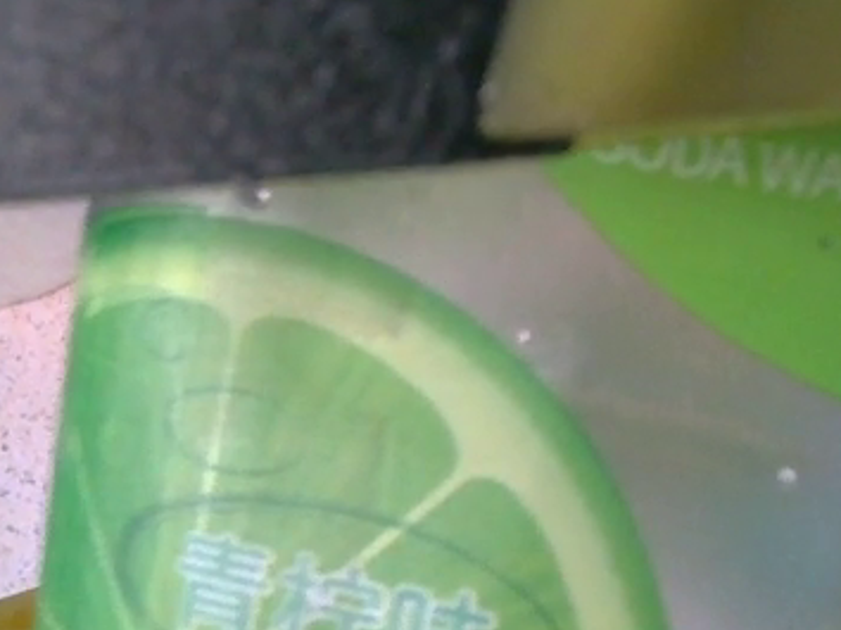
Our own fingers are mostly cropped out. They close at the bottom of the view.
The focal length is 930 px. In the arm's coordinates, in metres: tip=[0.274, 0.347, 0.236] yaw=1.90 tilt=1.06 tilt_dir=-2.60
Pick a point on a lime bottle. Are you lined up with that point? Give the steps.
Lime bottle: at (378, 597)
Where the gripper would land if lowered vertically: (442, 619)
Error right in the picture ≈ 0.011 m (measured parallel to the ground, though from here the point appears left of the landing spot)
Error up in the picture ≈ -0.007 m (measured parallel to the ground, though from here the point appears above the landing spot)
Picture right, in the arm's axes = (cos(yaw), sin(yaw)) = (cos(1.90), sin(1.90)) = (-0.323, 0.946)
Picture up, in the arm's axes = (-sin(yaw), cos(yaw)) = (-0.946, -0.323)
Move = error right × picture right + error up × picture up = 0.011 × (-0.323, 0.946) + (-0.007) × (-0.946, -0.323) = (0.003, 0.013) m
Goal = tip + move = (0.274, 0.347) + (0.003, 0.013) = (0.277, 0.360) m
Distance to move = √(0.003² + 0.013²) = 0.013 m
Lined up (within 0.02 m)? 0.013 < 0.02, so yes
